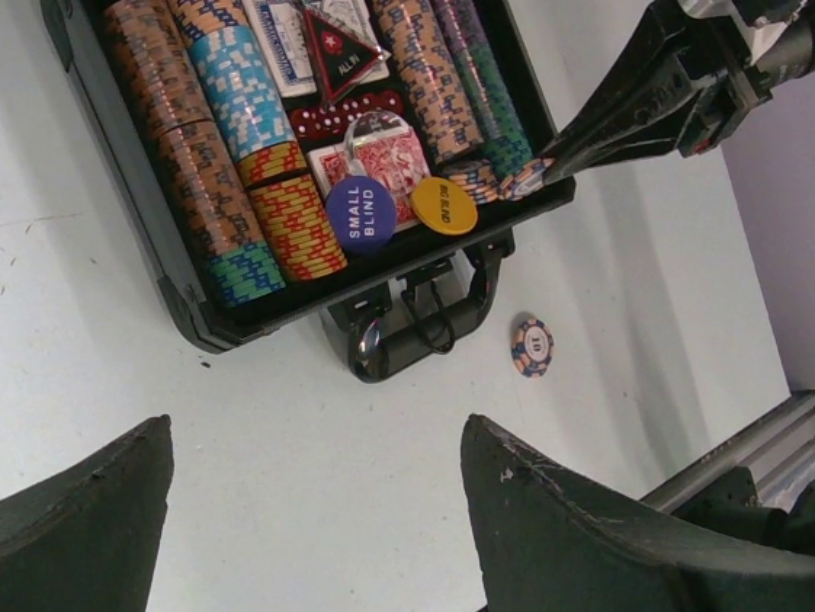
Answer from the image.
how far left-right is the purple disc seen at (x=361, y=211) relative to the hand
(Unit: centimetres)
right by 2.6

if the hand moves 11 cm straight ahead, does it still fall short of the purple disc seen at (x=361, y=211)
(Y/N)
Y.

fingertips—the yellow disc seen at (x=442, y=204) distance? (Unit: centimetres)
29.8

